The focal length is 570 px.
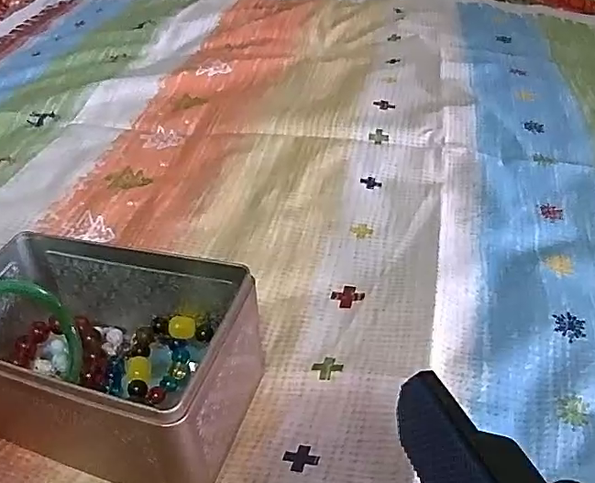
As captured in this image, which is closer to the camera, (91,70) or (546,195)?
(546,195)

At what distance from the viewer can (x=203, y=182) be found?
1.406 ft

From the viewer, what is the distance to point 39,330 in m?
0.298

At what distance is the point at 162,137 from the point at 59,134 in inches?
4.24

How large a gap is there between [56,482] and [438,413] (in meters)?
0.209

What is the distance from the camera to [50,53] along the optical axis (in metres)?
0.665

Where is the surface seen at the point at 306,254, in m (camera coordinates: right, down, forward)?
(0.006, 0.008, 0.364)

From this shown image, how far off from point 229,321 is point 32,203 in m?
0.260

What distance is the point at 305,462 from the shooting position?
0.802ft

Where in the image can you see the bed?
(513, 228)

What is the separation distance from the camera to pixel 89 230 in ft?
1.268

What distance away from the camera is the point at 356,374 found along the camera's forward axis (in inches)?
11.22

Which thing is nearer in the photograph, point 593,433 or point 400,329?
point 593,433

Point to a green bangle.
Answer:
[9,301]

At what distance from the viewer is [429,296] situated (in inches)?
12.87

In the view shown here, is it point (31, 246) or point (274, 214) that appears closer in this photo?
point (31, 246)

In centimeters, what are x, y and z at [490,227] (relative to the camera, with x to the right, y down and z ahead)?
(13.6, -0.9, 37.9)

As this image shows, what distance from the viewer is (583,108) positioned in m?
0.503

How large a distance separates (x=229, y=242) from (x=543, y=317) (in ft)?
0.682
